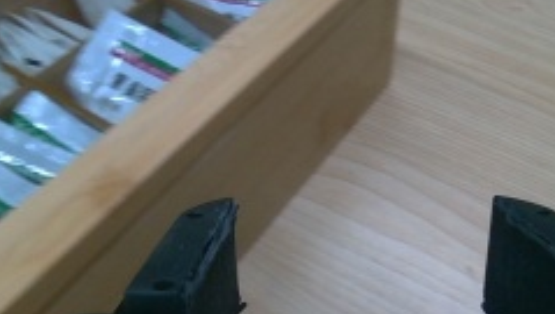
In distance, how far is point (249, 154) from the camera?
0.197 meters

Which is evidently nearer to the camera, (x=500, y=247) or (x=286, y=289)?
(x=500, y=247)

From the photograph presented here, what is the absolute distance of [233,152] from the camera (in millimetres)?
186

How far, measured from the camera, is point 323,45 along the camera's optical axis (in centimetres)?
20.9

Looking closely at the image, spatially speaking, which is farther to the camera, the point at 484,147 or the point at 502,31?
the point at 502,31

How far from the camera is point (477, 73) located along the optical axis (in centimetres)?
29.5

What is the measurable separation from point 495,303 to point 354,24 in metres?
0.157

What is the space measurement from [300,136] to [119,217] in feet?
0.327

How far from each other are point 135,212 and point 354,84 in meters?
0.137

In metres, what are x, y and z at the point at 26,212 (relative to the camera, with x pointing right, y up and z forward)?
(-0.070, -0.016, 0.147)

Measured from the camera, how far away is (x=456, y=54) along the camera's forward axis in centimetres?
30.7

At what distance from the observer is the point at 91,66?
212 mm

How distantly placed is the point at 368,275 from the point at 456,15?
7.91 inches

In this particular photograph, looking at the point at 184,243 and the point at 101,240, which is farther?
the point at 101,240

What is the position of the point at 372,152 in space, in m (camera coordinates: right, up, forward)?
(0.050, 0.002, 0.263)

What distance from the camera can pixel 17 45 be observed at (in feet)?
0.745

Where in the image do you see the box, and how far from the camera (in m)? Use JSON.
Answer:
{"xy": [293, 115], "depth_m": 0.213}

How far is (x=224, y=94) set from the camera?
0.566 ft
